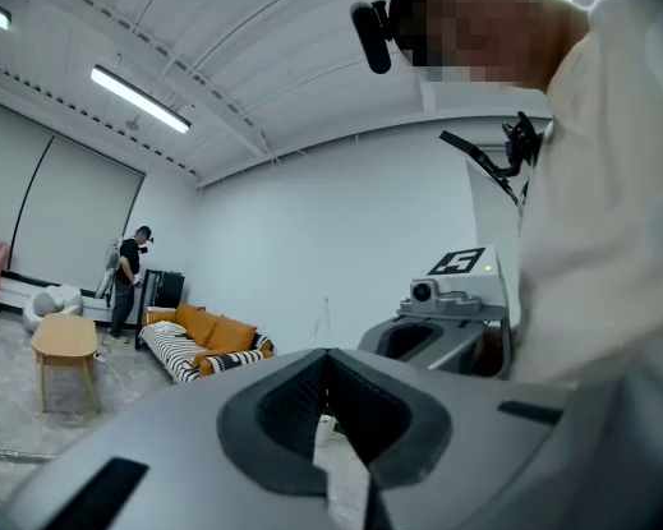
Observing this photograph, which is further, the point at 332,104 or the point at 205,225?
the point at 205,225

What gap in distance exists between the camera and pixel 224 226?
2510mm

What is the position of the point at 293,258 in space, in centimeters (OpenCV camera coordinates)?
(-37.1, -6.1, 185.2)

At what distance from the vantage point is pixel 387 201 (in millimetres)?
1563

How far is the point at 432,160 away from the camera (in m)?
1.454

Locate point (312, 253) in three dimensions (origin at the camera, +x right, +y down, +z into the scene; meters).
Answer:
(-0.176, -0.106, 1.772)

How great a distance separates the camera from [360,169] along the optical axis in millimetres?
1736

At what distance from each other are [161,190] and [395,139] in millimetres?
3677

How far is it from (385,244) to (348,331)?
743mm

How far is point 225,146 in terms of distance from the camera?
7.362 ft

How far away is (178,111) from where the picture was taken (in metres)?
1.543

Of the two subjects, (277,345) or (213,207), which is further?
(213,207)

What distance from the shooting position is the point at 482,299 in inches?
5.86

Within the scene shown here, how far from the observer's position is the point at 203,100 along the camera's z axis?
132.3cm

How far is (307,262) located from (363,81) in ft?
5.698

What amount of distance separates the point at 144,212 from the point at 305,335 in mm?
3269

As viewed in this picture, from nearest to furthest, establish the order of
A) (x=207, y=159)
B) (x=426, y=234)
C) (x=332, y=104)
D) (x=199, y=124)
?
(x=426, y=234), (x=332, y=104), (x=199, y=124), (x=207, y=159)

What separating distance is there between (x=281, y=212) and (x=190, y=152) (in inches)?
81.28

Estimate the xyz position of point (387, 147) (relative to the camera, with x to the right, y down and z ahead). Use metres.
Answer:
(0.552, -1.130, 1.659)

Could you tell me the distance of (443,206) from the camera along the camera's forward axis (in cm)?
135.8

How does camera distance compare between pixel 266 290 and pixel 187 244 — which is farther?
pixel 187 244

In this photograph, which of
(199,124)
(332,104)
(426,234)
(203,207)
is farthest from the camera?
(203,207)

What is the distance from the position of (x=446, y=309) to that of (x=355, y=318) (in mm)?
1376
